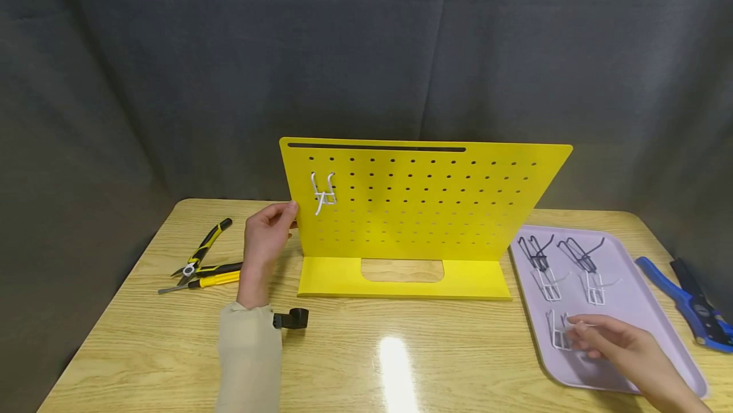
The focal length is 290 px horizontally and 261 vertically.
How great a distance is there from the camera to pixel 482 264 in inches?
20.52

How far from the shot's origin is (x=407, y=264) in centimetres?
52.0

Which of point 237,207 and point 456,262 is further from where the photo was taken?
point 237,207

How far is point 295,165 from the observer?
37.3 centimetres

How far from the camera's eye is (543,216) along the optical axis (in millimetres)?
616

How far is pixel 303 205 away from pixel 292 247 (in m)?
0.152

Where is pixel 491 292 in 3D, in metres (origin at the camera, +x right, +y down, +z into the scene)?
(0.214, 0.159, 0.484)

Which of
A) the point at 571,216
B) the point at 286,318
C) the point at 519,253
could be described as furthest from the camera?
the point at 571,216

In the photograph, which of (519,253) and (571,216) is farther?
(571,216)

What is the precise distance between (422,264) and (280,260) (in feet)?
0.845

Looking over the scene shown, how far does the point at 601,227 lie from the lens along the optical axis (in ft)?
1.949

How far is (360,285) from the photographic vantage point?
1.593 ft

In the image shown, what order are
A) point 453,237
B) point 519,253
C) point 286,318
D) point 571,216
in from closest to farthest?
point 286,318 < point 453,237 < point 519,253 < point 571,216

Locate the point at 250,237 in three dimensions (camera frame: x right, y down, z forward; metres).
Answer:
(-0.152, 0.045, 0.381)

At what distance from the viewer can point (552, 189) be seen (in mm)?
588

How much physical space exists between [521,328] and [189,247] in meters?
0.590

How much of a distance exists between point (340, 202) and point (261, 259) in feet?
0.447

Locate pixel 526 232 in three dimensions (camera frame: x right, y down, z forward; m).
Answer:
(0.320, 0.056, 0.567)

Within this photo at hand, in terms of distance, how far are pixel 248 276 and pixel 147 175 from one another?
0.307 m

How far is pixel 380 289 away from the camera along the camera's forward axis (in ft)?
1.584

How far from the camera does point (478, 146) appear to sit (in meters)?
0.352

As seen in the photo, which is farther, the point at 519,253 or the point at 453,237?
the point at 519,253

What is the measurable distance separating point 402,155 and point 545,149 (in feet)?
0.575
